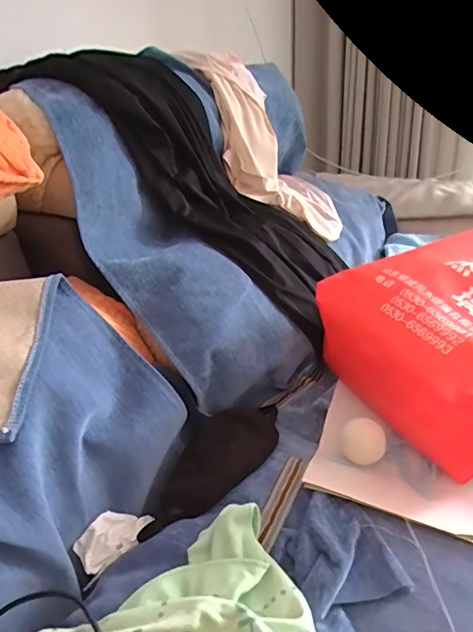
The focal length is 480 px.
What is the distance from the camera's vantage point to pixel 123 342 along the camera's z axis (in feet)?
2.183

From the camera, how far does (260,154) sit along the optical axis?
102.7 centimetres

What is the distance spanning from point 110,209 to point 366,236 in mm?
573

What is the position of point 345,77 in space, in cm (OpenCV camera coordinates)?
(40.4, -88.4, 176.7)

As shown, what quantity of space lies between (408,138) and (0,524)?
1735 mm

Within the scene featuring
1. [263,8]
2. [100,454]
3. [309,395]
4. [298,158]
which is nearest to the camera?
[100,454]

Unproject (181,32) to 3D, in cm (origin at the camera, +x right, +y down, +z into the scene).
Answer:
(-16.7, -85.4, 143.5)

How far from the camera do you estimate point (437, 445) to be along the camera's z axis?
55.1 centimetres

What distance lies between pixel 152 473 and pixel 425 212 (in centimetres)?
100.0

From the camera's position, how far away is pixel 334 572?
1.452 ft

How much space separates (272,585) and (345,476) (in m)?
0.160

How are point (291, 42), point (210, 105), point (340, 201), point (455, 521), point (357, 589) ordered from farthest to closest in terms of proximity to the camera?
point (291, 42) > point (340, 201) > point (210, 105) > point (455, 521) > point (357, 589)

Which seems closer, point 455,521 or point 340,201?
point 455,521

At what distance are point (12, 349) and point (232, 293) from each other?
32.1 centimetres

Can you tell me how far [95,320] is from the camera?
674 mm

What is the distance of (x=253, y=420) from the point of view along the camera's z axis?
24.07 inches

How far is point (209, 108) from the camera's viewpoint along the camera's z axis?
0.972m

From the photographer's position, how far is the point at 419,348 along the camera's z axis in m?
0.564

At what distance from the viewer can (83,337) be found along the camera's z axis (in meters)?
0.641

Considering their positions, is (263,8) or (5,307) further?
(263,8)

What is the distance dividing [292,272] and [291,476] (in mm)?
355

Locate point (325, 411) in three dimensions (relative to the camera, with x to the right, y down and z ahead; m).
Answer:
(0.125, 0.134, 0.668)

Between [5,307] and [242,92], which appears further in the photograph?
[242,92]
